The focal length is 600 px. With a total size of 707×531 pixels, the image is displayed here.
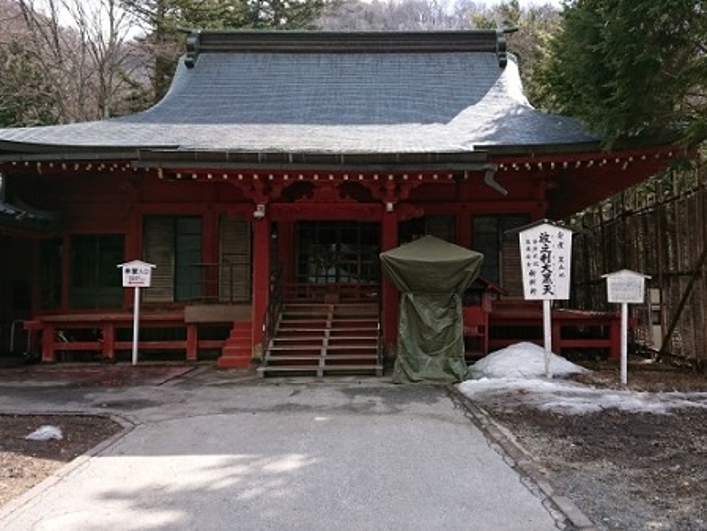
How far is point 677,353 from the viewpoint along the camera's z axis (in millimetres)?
10498

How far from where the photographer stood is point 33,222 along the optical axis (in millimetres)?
11875

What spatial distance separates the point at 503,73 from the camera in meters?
15.1

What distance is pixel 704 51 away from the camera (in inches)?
327

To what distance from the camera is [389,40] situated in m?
16.5

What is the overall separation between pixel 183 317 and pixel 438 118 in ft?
21.8

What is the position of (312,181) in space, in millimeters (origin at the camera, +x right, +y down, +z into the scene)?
(-694, -1428, 10329)

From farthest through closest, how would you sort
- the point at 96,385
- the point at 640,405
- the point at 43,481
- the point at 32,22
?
the point at 32,22 → the point at 96,385 → the point at 640,405 → the point at 43,481

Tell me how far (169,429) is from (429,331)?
4.16m

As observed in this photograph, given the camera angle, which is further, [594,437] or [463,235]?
[463,235]

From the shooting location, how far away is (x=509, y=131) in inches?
446

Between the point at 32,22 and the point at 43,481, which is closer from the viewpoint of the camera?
the point at 43,481

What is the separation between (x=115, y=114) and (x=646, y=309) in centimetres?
2117

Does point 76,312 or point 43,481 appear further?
point 76,312

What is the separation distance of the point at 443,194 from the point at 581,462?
7.99m

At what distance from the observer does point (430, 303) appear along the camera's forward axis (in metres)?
9.14

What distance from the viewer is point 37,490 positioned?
443 cm

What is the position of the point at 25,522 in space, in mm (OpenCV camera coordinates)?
(-2075, 1630, 3911)

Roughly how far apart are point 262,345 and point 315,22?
2253 centimetres

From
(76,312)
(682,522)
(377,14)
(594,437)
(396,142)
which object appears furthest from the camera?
(377,14)

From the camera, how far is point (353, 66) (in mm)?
16124

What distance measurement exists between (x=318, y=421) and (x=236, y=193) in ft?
23.7

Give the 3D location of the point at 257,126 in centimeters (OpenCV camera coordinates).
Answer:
(-195, -283, 1239)
